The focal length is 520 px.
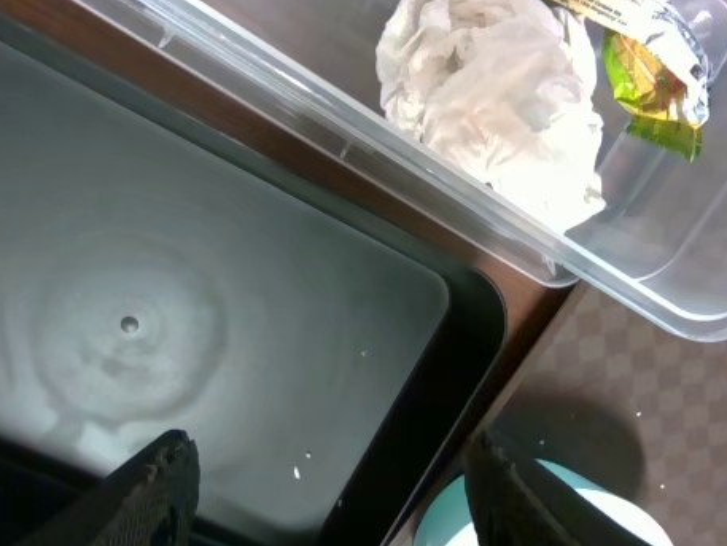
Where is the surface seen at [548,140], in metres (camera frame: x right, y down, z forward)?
(0.061, -0.044, 0.175)

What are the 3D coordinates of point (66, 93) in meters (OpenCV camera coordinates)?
(-0.121, -0.073, 0.201)

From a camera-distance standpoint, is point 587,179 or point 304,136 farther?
point 304,136

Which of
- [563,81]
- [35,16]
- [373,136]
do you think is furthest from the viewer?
[35,16]

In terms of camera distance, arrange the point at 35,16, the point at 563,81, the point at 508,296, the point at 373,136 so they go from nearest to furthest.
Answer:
the point at 373,136, the point at 563,81, the point at 35,16, the point at 508,296

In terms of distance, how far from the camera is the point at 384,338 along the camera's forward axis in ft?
0.789

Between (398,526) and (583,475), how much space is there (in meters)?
0.107

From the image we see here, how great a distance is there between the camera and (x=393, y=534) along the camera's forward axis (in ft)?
0.734

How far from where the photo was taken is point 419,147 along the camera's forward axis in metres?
0.127

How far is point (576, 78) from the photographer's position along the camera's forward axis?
177 mm

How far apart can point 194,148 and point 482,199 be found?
13.2 centimetres

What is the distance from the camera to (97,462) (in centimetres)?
23.2

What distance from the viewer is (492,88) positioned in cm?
17.3

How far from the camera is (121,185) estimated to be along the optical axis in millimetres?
212

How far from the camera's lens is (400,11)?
18.5 centimetres

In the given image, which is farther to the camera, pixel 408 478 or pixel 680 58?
pixel 408 478

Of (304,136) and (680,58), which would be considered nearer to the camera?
(680,58)

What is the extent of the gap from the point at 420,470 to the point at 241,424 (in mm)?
85

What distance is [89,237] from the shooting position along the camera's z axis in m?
0.214

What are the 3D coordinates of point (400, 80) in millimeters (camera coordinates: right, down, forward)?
(13, -73, 197)

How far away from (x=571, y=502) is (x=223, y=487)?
0.212 metres

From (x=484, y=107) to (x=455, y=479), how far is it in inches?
6.89

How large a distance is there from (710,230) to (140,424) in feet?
0.776
